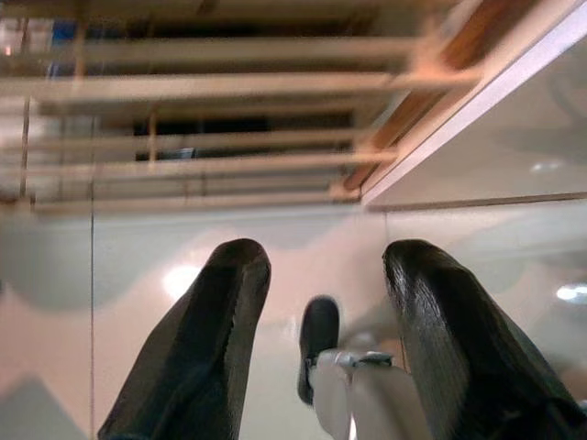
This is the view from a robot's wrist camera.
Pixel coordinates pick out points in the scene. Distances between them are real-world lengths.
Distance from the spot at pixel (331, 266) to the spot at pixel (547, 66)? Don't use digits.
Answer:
twenty-one inches
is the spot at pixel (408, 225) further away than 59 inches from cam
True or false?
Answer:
false
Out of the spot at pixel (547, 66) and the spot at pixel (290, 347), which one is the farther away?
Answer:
the spot at pixel (290, 347)
